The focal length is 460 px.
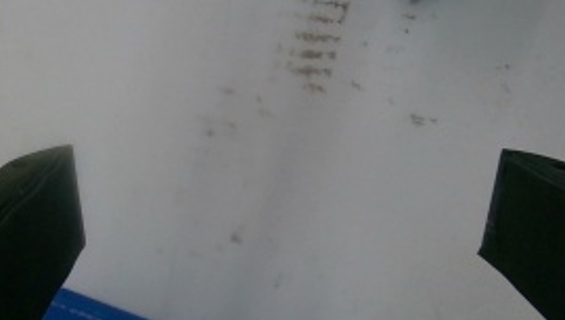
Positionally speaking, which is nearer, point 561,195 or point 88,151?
point 561,195

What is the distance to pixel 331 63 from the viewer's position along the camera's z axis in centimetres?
30.1

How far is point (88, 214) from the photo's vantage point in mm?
331

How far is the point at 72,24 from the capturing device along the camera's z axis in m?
0.320

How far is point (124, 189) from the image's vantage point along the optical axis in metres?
0.326

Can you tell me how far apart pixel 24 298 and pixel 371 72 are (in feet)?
0.854

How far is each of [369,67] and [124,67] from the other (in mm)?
171

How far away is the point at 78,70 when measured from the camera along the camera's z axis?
0.323 metres

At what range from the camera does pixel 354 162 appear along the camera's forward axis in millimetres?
304

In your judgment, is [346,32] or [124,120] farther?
[124,120]

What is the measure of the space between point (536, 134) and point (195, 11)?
0.232 m

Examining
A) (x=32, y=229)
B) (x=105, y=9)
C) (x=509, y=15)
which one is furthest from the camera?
(x=105, y=9)

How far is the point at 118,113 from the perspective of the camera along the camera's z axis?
1.055 ft

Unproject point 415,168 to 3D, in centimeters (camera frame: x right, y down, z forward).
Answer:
(8.4, 0.5, 30.0)

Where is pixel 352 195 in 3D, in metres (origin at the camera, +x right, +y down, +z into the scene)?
(0.045, 0.023, 0.306)

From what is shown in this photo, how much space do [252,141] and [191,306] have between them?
128mm

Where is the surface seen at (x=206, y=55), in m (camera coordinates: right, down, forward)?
(-0.053, -0.073, 0.310)

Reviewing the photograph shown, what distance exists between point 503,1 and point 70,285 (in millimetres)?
358

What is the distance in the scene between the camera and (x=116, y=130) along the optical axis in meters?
0.323

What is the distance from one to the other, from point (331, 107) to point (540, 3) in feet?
0.448

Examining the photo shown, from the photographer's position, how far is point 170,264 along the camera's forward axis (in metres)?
0.326

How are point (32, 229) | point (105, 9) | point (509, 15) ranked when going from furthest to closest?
point (105, 9), point (509, 15), point (32, 229)

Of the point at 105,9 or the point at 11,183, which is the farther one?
the point at 105,9
